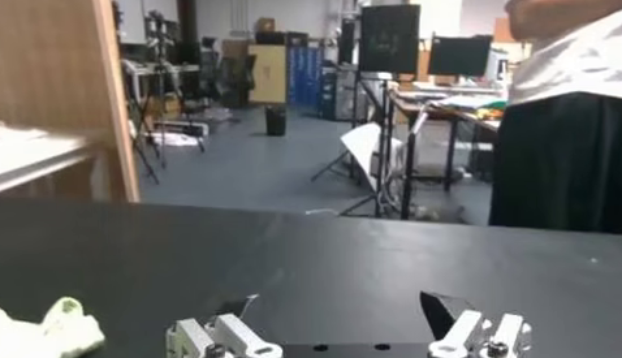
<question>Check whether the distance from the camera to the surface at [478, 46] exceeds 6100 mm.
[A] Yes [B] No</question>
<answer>B</answer>
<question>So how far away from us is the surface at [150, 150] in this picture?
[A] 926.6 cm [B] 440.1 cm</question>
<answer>B</answer>
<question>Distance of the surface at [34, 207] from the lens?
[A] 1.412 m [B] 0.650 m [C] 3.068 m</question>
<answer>B</answer>
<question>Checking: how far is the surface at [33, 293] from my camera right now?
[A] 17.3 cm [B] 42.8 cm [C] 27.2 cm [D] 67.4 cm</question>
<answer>B</answer>
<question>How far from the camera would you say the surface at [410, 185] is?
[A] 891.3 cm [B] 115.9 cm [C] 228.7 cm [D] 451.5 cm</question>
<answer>C</answer>
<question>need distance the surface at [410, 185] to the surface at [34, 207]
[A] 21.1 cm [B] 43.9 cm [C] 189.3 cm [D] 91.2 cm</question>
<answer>C</answer>
